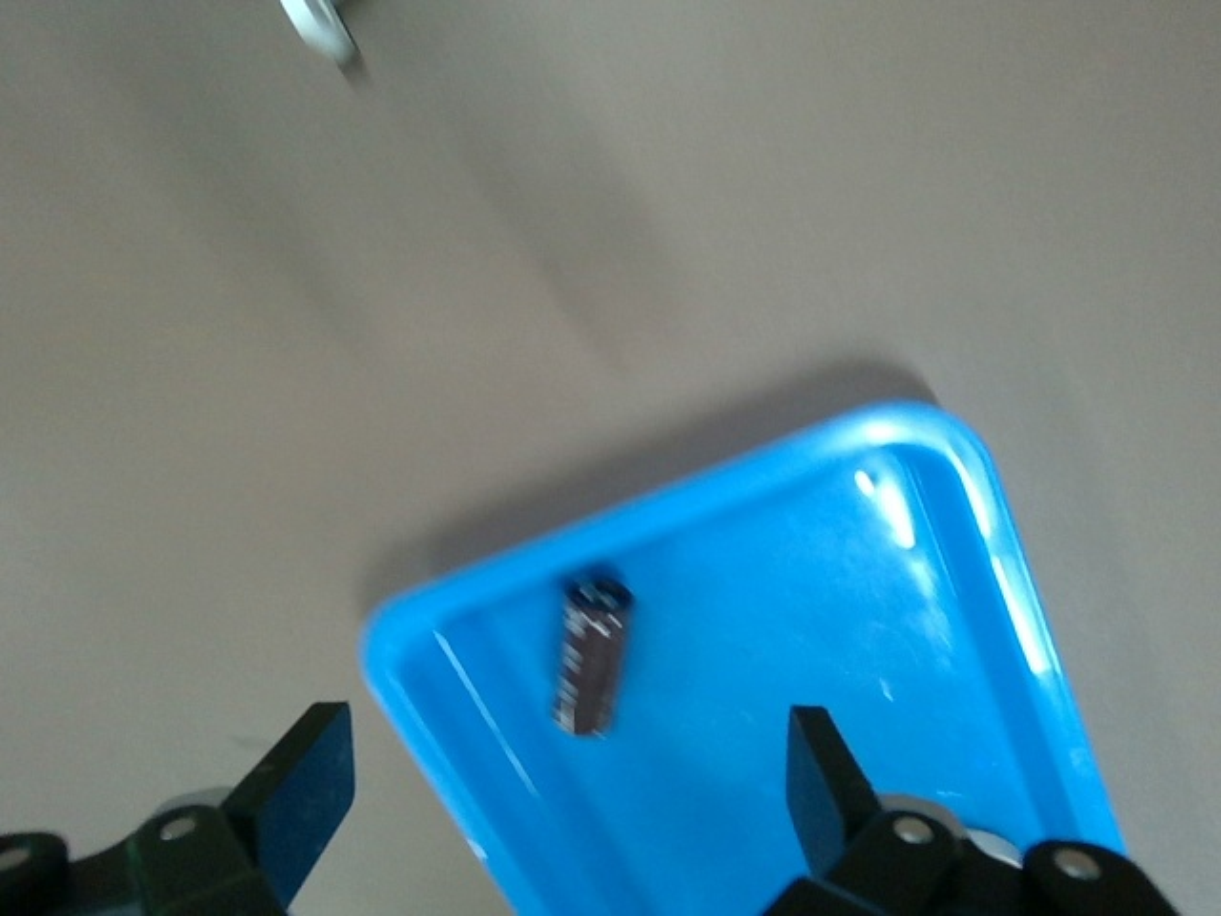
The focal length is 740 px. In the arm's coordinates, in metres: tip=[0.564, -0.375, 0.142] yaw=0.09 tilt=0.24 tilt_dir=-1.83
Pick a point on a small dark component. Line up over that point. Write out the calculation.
Small dark component: pixel (596, 602)
Going straight down, the gripper lands at: (615, 531)
Error right in the image ≈ -0.009 m
Error up in the image ≈ -0.036 m
Image right, in the arm's axes = (cos(yaw), sin(yaw)) = (cos(0.09), sin(0.09)) = (0.996, 0.090)
Image up, in the arm's axes = (-sin(yaw), cos(yaw)) = (-0.090, 0.996)
Move = error right × image right + error up × image up = -0.009 × (0.996, 0.090) + (-0.036) × (-0.090, 0.996) = (-0.006, -0.037) m
Target = tip + move = (0.564, -0.375) + (-0.006, -0.037) = (0.558, -0.412) m
Distance to move = √((-0.006)² + (-0.037)²) = 0.037 m
Lined up before moving (within 0.02 m)? 0.037 ≥ 0.02, so no
